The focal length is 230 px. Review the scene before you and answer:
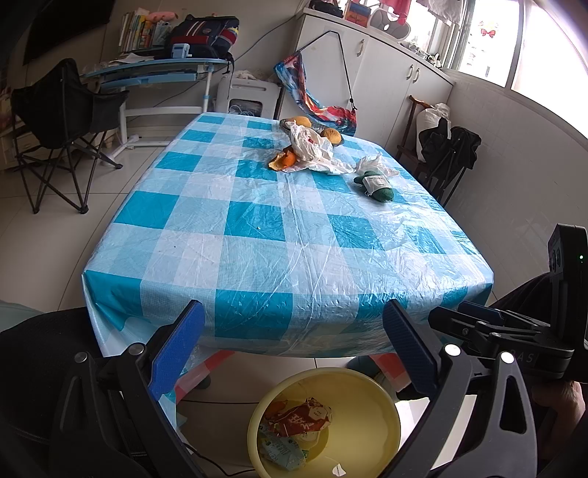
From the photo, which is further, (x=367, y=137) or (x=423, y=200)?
(x=367, y=137)

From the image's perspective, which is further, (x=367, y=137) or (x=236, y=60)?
(x=367, y=137)

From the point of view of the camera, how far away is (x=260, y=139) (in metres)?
0.39

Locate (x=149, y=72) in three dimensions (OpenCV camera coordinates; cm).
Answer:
(-72.7, -84.1, 73.7)

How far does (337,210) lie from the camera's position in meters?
0.27

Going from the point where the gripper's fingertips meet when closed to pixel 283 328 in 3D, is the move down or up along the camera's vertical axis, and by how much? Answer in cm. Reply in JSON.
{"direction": "down", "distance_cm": 3.3}

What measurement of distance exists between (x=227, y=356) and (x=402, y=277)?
0.28 m

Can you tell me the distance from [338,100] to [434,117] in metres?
0.64

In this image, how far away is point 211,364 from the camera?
294 millimetres

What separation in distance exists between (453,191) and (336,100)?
0.90 m

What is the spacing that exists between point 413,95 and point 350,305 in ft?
5.40

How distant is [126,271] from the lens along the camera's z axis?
13.3 centimetres

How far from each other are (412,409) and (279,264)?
664 millimetres

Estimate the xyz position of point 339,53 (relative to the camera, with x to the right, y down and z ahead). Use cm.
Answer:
(26.7, -106.5, 95.9)

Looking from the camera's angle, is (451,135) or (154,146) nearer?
(451,135)

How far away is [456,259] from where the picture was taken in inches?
9.75

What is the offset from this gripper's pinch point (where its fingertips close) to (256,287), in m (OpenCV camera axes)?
(-0.025, -0.001, 0.025)

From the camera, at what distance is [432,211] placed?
33.7cm

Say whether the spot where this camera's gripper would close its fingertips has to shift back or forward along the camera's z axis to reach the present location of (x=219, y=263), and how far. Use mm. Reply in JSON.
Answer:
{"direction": "forward", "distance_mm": 33}

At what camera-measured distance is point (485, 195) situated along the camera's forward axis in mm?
998

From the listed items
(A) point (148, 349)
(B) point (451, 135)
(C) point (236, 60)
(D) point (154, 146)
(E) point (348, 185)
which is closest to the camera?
(A) point (148, 349)

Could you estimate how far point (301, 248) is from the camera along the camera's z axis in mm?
199

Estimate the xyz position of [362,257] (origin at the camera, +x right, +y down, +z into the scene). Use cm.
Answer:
(6.7, 1.7, 20.9)

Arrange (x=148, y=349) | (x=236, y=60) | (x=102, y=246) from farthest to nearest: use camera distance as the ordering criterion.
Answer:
(x=236, y=60) → (x=102, y=246) → (x=148, y=349)

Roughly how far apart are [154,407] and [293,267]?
0.482ft

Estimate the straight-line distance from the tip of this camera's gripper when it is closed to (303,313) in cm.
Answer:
3.3

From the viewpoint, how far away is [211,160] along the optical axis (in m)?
0.29
